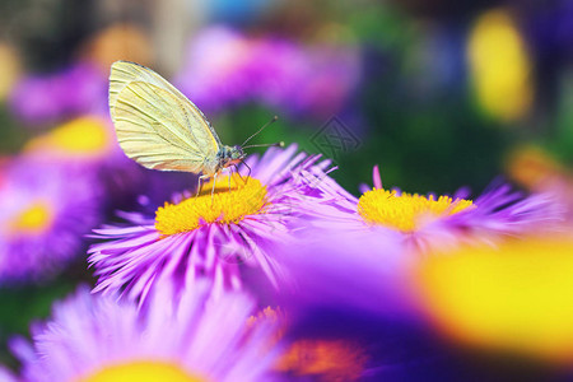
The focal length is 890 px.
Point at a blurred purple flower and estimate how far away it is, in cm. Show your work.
Location: (437, 215)
Opposite edges: (310, 213), (562, 215)
Apparent size = √((562 − 310)² + (215 − 213)²) = 252 px
Physical size ≈ 4.2 cm
Depth = focal length × physical size ÷ apparent size = 890 × 4.2 ÷ 252 = 14.8 cm
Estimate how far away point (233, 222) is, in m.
0.170
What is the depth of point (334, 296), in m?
0.119
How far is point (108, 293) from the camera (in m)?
0.159
